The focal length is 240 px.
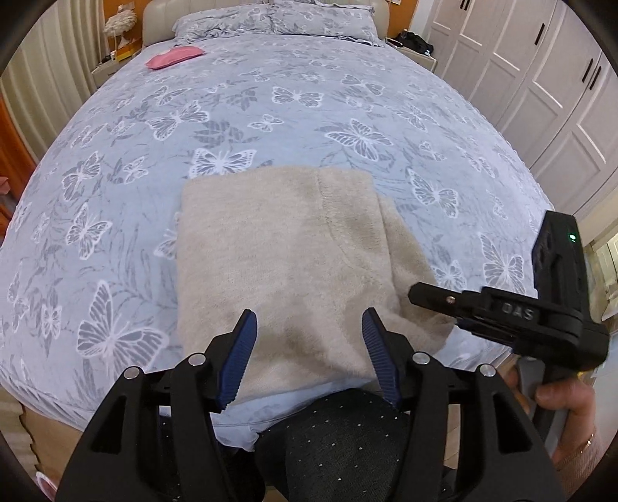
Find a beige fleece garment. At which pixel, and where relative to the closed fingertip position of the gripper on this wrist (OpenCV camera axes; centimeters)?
[293,251], offset (-1.4, -3.4, 9.0)

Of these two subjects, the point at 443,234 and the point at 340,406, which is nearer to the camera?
the point at 340,406

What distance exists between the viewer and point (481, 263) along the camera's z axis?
1.027 ft

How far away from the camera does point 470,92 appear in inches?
46.68

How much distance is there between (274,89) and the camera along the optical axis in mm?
491

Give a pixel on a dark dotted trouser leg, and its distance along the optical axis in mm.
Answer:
(340,443), 147 mm

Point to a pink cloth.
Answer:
[174,58]

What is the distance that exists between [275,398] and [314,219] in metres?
0.186

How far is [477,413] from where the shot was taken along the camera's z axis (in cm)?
4.7

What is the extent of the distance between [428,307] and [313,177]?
181 mm

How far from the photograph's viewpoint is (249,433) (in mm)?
188

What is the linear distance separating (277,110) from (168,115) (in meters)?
0.257

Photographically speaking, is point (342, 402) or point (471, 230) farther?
point (471, 230)

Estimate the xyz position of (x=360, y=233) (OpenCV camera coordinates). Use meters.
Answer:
(0.053, -0.017, 0.236)

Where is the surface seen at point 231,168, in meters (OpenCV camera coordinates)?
(-0.118, -0.127, 0.339)

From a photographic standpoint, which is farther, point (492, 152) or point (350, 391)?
point (492, 152)

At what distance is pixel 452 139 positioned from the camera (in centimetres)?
49.7

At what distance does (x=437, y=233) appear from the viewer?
32.9 centimetres

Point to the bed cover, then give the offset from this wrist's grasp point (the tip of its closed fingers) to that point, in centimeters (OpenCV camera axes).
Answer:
(270,104), offset (-8.4, -35.9, 31.9)

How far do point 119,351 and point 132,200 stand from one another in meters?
0.225

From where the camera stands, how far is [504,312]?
0.329ft
